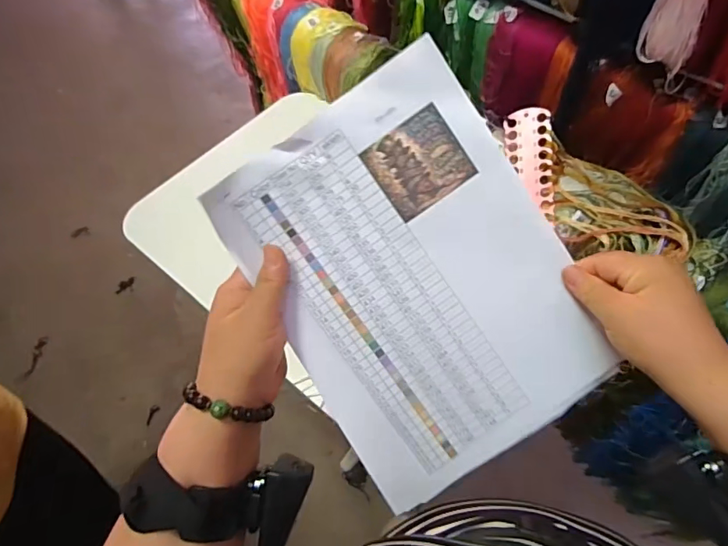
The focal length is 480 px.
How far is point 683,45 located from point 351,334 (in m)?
0.479

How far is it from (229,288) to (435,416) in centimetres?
18.9

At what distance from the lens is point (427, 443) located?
385 mm

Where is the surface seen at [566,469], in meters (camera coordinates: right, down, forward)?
(0.418, 0.406, 0.957)

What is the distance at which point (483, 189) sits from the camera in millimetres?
362

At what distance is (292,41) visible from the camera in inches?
31.52

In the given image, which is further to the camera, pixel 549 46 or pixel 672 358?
pixel 549 46

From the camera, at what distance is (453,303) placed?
0.377 meters

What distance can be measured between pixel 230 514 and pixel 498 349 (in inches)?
9.05

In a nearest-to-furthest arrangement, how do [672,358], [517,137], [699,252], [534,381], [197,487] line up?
1. [672,358]
2. [197,487]
3. [534,381]
4. [699,252]
5. [517,137]

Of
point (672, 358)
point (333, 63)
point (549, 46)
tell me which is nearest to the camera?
point (672, 358)

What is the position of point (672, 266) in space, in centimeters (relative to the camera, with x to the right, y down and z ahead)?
(21.5, -0.5, 31.6)

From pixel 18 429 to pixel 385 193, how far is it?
71.5cm

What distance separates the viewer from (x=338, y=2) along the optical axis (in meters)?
0.943

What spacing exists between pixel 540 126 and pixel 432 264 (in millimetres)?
312

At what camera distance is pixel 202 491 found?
1.120 ft

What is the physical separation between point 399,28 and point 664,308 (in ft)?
2.326

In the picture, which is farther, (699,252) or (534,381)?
(699,252)

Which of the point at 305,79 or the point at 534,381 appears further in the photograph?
the point at 305,79

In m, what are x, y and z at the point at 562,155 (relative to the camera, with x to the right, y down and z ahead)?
(0.254, -0.150, 0.591)

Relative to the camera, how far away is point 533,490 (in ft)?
3.218

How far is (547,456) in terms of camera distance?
976 millimetres

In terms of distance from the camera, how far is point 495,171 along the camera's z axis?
0.359 m
